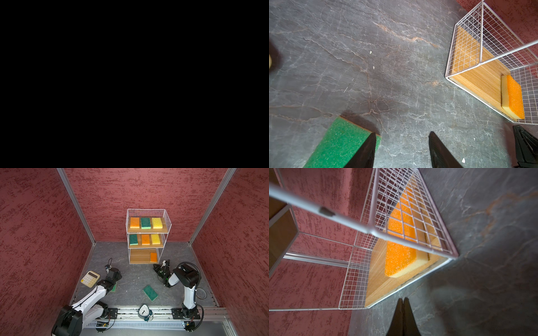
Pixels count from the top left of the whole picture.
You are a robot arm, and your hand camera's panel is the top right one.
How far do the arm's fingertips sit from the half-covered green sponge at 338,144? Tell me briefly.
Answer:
Measured from the fingertips, the half-covered green sponge at 338,144 is 8.3 cm away.
